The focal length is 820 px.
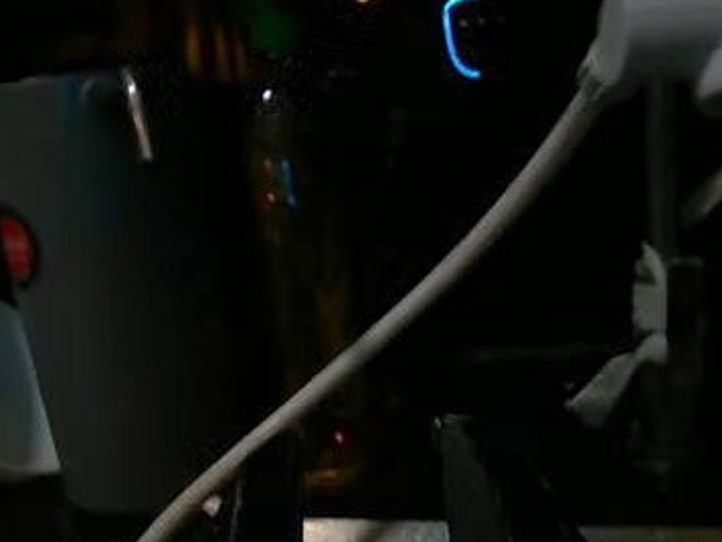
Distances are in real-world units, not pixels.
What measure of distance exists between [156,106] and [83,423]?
7.02 inches

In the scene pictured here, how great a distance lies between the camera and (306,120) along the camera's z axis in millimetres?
436

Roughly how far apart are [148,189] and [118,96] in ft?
0.17

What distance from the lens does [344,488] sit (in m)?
0.46

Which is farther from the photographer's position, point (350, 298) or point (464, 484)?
point (350, 298)

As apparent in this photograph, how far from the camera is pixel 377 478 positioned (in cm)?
46.9

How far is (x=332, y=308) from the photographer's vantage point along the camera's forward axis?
444 mm

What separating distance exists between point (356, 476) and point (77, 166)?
23.4 centimetres

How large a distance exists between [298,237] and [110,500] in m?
0.18

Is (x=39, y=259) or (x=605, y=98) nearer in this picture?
(x=605, y=98)

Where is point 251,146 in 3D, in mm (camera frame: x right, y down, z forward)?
(-58, -66, 438)

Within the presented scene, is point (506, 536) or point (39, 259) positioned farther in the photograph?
point (39, 259)

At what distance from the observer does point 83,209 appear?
408 mm

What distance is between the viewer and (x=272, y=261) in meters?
0.44

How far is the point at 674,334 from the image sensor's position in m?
0.40

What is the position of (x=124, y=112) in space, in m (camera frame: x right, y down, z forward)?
(-0.116, -0.078, 0.399)

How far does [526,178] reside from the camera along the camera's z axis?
33.0 centimetres

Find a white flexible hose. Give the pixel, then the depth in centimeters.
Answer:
[354, 360], 39.1 centimeters
